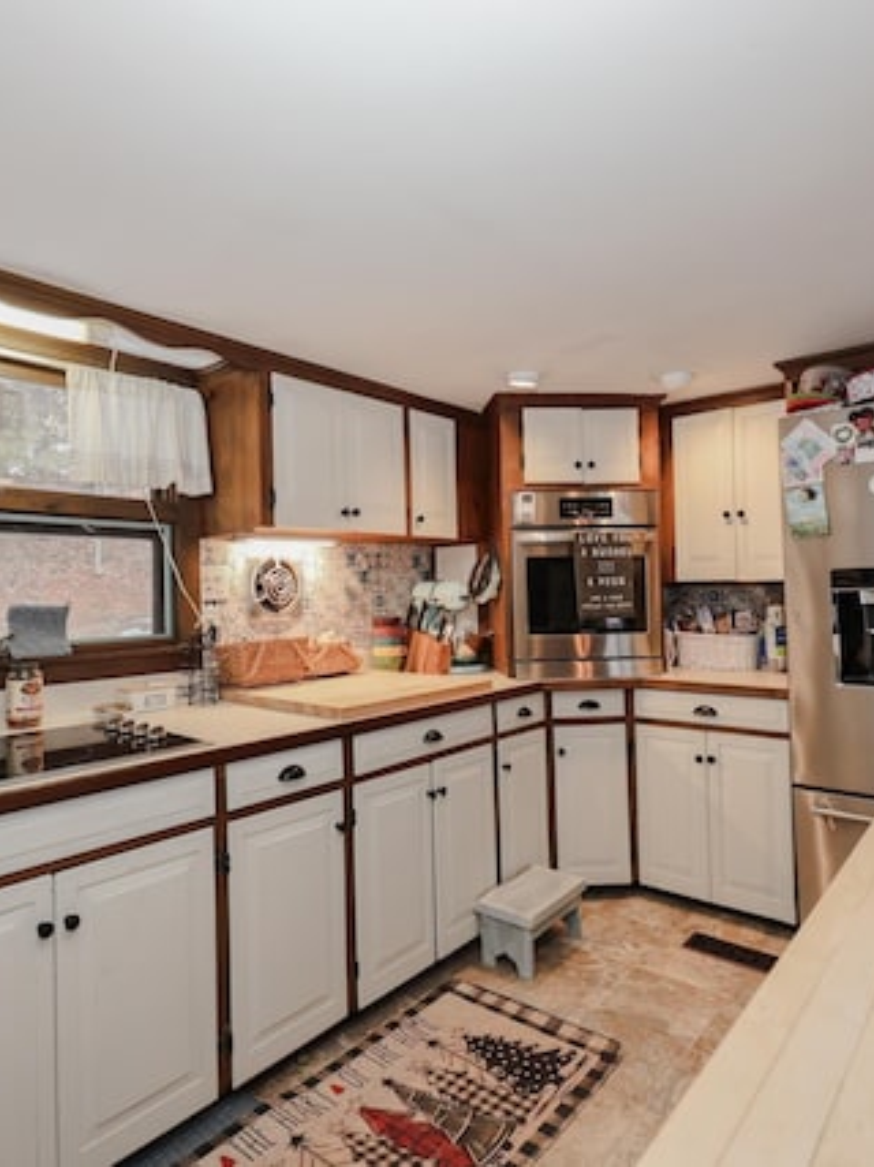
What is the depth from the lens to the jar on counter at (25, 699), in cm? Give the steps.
Edges: (25, 661), (25, 729)
Actual size parallel to the image plane ≈ 18.8 cm
Size in pixels = 729 - 661 = 68 px
Focal length ≈ 730 px
Distance from the camera = focal length * actual size / size in pixels = 730 * 18.8 / 68 = 201.8 cm
